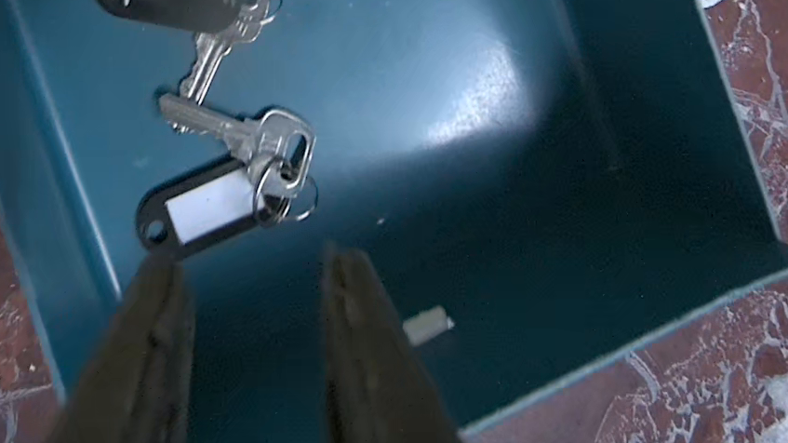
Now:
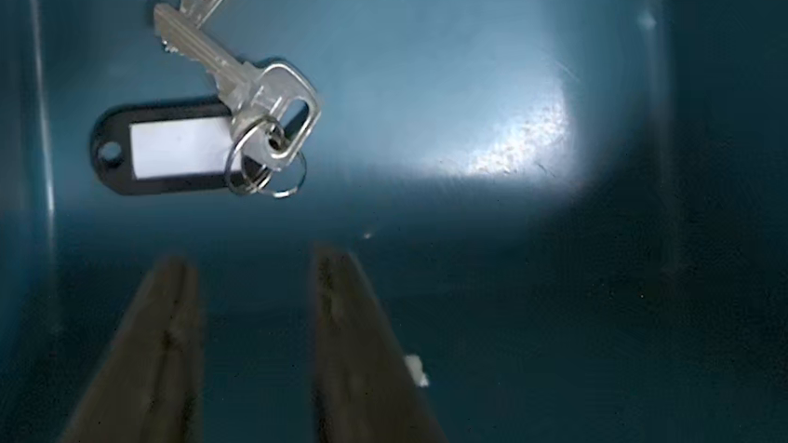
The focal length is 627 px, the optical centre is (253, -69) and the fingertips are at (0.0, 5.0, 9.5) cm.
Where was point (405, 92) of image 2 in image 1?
[377, 98]
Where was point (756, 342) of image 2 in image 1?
[680, 204]
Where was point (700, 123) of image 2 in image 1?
[599, 48]
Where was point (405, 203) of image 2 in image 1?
[401, 186]
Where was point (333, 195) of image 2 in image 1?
[344, 200]
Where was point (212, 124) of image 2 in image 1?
[232, 178]
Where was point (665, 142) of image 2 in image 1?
[582, 67]
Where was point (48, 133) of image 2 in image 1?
[100, 231]
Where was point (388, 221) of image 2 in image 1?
[393, 204]
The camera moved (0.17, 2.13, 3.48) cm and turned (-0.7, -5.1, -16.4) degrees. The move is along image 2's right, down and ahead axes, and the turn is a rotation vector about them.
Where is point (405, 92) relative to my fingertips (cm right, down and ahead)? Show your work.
Match in image 1: (377, 98)
Lens distortion: small
Without the rotation = (377, 98) rotated by (0.7, 5.1, 16.4) degrees = (382, 129)
Disparity in y = 129 - 92 = 37 px
Pixels from centre = 129 - (-69) = 198 px
Depth = (focal length × move down - pixels from centre × move ahead) / disparity = (627 × 2.13 - 198 × 3.48) / 37 = (1335.51 - 689.04) / 37 = 646.47 / 37 = 17.5 cm
Right of the camera ≈ 4.3 cm
Down from the camera ≈ 4.2 cm
From the fingertips = (right, down, depth) - fingertips = (4.3, 4.2, 17.5) - (0.0, 5.0, 9.5) = (4.3, -0.8, 8.0) cm
Would the fingertips close on that exact spot? no
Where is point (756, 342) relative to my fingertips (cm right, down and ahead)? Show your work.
Match in image 1: (680, 204)
Lens distortion: small
Without the rotation = (680, 204) rotated by (0.7, 5.1, 16.4) degrees = (661, 335)
Disparity in x = 661 - 756 = -95 px
Pixels from centre = 661 - 253 = 408 px
Depth = (focal length × move right - pixels from centre × move ahead) / disparity = (627 × 0.17 - 408 × 3.48) / (-95) = (106.59 - 1419.84) / (-95) = -1313.25 / (-95) = 13.8 cm
Right of the camera ≈ 11.1 cm
Down from the camera ≈ 8.5 cm
From the fingertips = (right, down, depth) - fingertips = (11.1, 8.5, 13.8) - (0.0, 5.0, 9.5) = (11.1, 3.5, 4.3) cm
Would the fingertips close on that exact spot? no
